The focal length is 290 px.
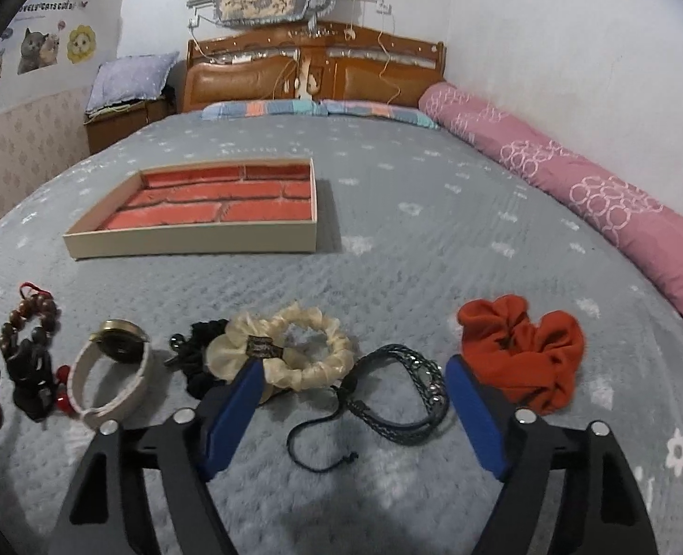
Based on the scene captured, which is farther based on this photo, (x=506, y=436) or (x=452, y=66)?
(x=452, y=66)

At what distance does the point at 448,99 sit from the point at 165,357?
5.633 feet

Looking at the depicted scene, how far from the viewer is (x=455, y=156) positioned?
2.547 feet

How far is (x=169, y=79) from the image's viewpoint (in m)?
1.411

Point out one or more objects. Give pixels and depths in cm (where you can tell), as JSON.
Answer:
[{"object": "black braided bracelet", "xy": [400, 394]}, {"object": "cream scrunchie", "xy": [302, 352], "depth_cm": 19.5}, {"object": "pink rolled quilt", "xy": [586, 193], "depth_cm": 48.0}, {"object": "watch", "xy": [115, 375], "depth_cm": 15.3}, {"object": "black scrunchie", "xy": [199, 352], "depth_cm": 16.7}, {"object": "orange scrunchie", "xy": [526, 352], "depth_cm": 15.4}]

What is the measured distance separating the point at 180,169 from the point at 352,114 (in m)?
1.179

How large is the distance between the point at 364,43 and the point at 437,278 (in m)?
1.977

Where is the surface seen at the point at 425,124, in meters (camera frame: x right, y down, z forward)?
(0.439, -0.815, 1.329)

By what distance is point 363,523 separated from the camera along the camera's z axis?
102 millimetres

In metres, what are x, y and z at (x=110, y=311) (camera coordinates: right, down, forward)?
(-0.210, 0.030, 0.197)

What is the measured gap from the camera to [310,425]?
151mm

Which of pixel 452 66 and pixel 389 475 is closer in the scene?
pixel 389 475

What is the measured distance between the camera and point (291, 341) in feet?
0.663

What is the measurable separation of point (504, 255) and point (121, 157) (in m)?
1.033

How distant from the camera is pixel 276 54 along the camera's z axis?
1450mm

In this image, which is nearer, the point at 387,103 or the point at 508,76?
the point at 508,76

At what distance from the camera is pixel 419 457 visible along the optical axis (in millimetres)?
133

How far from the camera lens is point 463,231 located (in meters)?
0.357
